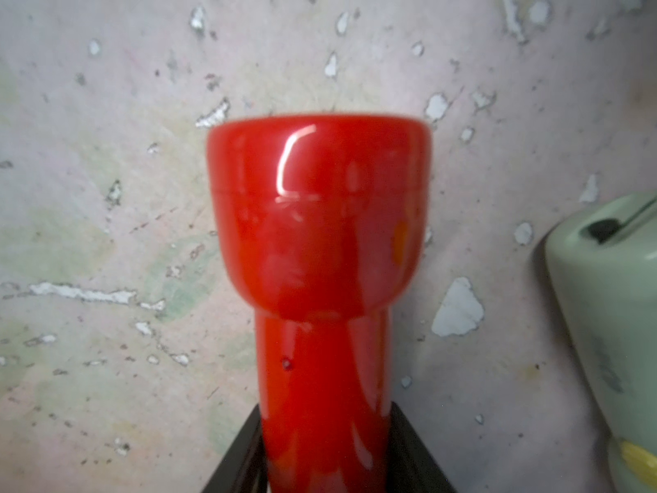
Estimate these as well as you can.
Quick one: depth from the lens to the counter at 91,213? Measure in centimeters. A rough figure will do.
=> Approx. 8 centimetres.
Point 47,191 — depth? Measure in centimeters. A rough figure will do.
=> Approx. 8 centimetres.
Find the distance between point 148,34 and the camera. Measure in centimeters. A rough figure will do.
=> Approx. 7 centimetres.
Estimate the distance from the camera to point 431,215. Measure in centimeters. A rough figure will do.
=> Approx. 9 centimetres.
